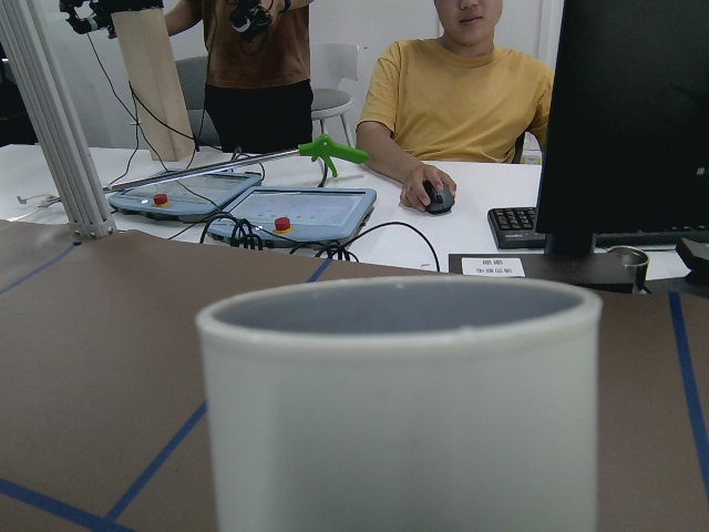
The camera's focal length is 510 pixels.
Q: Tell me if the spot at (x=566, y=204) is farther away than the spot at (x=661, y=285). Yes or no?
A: no
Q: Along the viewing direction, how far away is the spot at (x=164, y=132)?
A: It's roughly 1445mm from the lens.
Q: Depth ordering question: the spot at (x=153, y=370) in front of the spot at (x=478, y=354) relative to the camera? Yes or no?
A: no
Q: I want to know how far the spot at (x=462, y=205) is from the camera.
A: Around 1050mm.
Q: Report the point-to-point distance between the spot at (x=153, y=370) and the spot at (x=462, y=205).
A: Best guess: 718mm.
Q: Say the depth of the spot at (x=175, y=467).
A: Close to 409mm.
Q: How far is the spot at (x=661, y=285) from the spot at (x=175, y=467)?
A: That's roughly 650mm.
